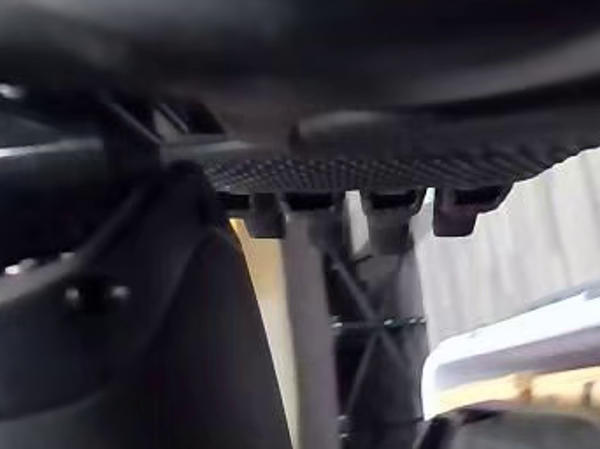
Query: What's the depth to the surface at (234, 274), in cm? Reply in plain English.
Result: Maybe 6.5 cm.
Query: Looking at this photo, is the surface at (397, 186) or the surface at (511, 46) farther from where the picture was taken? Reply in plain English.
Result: The farther one is the surface at (397, 186).
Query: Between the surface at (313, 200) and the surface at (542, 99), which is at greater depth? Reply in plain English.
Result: I'd go with the surface at (313, 200).
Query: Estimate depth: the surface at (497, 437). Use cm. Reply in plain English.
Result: About 38.5 cm from the camera.
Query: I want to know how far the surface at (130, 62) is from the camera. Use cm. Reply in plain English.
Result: It's about 5.0 cm away.
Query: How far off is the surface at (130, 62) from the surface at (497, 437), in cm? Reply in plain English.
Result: The distance is about 41.5 cm.
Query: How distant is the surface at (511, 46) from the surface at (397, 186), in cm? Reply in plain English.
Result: I get 4.1 cm.
